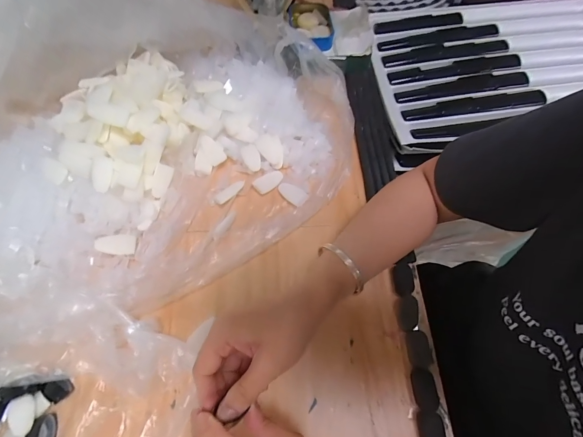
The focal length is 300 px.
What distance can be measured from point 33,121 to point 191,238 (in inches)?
13.53

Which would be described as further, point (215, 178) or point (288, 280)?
point (215, 178)

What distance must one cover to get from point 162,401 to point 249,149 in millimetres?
321

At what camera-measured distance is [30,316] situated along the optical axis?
31.0 centimetres

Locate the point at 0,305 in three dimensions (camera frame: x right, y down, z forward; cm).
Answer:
(-30.5, 9.1, 31.9)

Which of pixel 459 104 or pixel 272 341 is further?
pixel 459 104

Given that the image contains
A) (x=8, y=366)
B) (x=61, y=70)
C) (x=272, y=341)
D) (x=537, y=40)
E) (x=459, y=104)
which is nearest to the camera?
(x=272, y=341)

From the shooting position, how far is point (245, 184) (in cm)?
43.4

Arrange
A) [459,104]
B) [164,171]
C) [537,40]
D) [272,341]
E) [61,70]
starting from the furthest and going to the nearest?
[537,40] > [459,104] > [61,70] > [164,171] > [272,341]

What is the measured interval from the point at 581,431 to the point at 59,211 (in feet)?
1.81

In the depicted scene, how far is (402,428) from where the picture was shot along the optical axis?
308mm

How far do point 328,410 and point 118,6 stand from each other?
0.57m

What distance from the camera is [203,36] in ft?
1.56

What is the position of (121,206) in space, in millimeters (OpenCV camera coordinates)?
(-223, -16, 398)

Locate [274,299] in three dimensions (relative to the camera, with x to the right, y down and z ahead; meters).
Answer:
(-0.022, 0.102, 0.382)

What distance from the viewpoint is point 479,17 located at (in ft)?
2.06

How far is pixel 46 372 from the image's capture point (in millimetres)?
311

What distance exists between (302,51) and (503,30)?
471 mm

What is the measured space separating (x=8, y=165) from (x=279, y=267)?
1.264 ft

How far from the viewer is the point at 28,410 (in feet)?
1.00

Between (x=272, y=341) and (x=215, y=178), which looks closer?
(x=272, y=341)

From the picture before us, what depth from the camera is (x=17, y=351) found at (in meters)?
0.30

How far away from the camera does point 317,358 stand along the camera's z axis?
33.6cm
